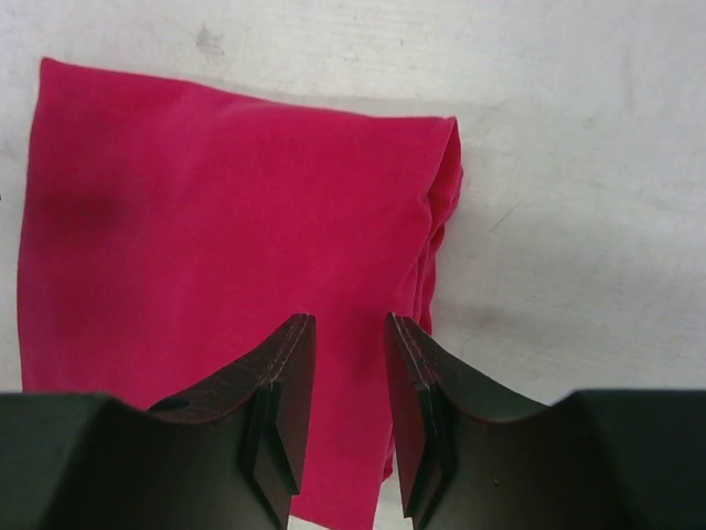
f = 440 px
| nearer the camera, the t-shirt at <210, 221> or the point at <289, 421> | The point at <289, 421>. |
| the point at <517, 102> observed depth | 21.0 cm. |
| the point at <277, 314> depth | 19.9 cm. |
